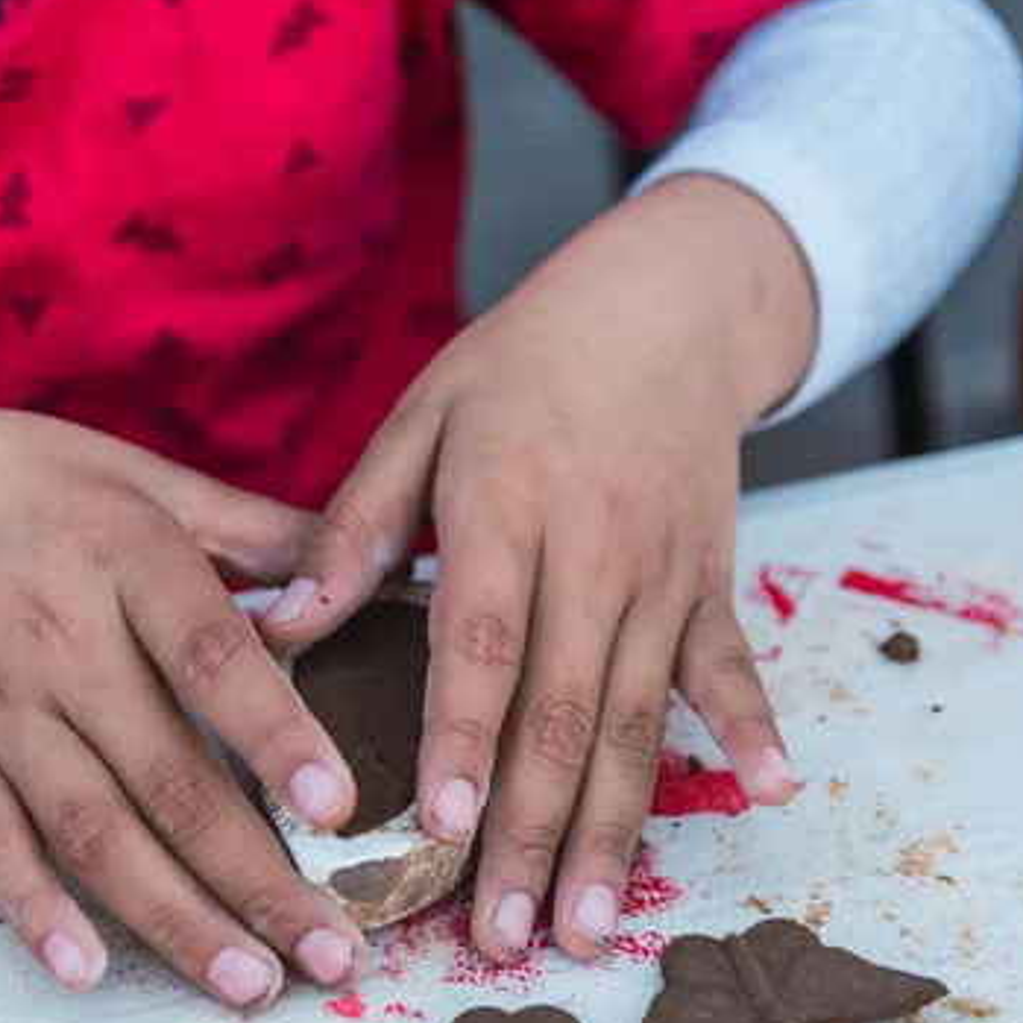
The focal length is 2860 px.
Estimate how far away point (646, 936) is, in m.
0.498
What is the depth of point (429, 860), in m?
0.495
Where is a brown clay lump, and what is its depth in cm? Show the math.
Position in the image: (769, 995)
Opposite edges: (649, 1009), (945, 986)
Apparent size = √((945 - 649)² + (1009 - 986)²) = 297 px
Actual size ≈ 4.9 cm
Distance from the camera = focal length × actual size / apparent size = 2860 × 4.9 / 297 = 47.2 cm
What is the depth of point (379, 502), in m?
0.550
